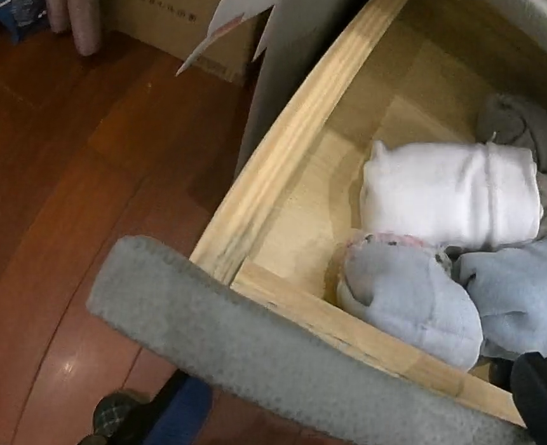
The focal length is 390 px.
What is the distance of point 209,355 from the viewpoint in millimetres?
79

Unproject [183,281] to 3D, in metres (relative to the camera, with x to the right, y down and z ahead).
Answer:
(-0.019, 0.012, 0.082)

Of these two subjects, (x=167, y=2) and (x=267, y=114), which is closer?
(x=267, y=114)

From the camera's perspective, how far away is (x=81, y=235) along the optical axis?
0.512 m

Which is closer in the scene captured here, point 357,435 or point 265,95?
point 357,435

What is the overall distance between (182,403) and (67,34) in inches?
28.69

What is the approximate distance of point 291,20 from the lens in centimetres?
19.7

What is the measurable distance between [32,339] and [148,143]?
330mm

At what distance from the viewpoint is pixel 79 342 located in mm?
475

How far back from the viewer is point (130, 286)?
81mm

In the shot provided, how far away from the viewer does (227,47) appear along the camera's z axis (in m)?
0.549

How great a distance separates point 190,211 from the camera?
1.800 ft

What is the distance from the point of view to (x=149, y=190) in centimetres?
54.7

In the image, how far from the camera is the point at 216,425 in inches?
18.68

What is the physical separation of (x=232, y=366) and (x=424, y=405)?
47 millimetres

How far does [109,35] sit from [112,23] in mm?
23

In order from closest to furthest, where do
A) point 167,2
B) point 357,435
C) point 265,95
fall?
point 357,435 < point 265,95 < point 167,2

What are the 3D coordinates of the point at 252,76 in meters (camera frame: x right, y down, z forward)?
(-0.042, -0.241, 0.622)

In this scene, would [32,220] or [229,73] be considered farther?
[229,73]

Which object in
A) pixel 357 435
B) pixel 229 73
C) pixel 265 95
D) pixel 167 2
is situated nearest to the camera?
pixel 357 435

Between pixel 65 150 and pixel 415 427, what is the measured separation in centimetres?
60.4

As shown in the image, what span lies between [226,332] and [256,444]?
482 mm

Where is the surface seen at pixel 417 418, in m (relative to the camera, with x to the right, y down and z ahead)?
(0.033, 0.047, 0.080)
